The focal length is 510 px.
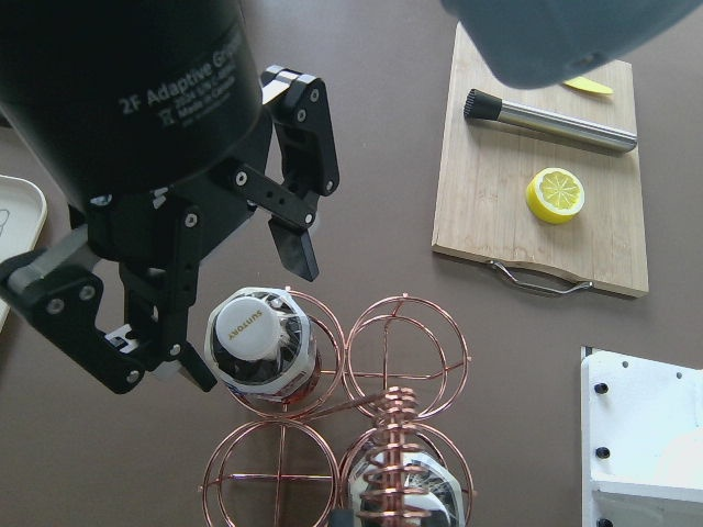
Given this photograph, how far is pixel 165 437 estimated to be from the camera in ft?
1.396

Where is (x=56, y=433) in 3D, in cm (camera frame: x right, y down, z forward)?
(-24.0, 13.5, 41.3)

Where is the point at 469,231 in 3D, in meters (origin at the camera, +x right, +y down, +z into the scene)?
(0.122, -0.037, 0.530)

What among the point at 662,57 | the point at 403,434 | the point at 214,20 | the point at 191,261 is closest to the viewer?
the point at 214,20

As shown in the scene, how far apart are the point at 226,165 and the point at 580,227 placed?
0.470 m

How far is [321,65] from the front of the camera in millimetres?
600

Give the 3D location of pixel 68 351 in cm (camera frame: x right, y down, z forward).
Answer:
(-10.2, 3.1, 18.3)

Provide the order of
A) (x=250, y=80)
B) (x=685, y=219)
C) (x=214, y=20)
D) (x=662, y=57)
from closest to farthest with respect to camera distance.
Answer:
(x=214, y=20) < (x=250, y=80) < (x=685, y=219) < (x=662, y=57)

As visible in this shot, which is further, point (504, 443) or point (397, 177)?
point (397, 177)

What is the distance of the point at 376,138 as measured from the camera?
0.574m

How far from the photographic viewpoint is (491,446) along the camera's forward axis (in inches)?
18.40

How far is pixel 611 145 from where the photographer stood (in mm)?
597

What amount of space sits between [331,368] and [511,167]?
30.1cm

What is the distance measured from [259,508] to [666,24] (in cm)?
41.5

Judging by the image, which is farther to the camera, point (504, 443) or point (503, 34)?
point (504, 443)

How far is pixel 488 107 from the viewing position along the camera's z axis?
56.8 centimetres

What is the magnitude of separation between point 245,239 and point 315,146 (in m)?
0.285

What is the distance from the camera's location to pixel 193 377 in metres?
0.247

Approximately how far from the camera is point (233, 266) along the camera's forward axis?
491mm

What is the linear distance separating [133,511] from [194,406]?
0.090 m

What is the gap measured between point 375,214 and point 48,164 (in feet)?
1.319

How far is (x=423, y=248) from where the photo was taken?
1.744 ft

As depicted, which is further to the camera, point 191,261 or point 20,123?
point 191,261
